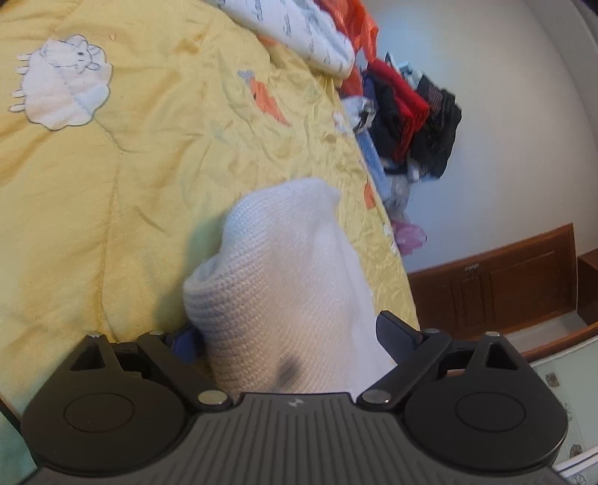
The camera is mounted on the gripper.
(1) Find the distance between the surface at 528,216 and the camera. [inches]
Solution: about 70.4 inches
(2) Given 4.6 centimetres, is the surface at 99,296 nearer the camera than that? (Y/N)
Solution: N
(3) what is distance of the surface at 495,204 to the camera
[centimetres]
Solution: about 190.5 centimetres
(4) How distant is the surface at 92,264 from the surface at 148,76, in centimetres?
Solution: about 12.6 centimetres
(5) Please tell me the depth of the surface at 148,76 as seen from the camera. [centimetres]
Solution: about 13.7 centimetres
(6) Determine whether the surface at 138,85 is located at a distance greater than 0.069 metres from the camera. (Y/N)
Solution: Y
